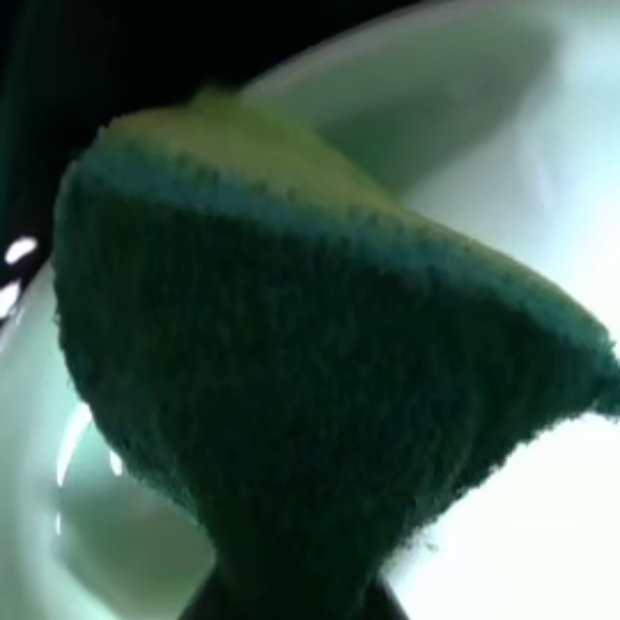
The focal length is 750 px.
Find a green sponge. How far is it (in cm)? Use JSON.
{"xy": [324, 357], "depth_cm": 7.7}
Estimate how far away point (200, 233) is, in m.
0.07
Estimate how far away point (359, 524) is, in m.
0.08
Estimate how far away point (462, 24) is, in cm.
9.1
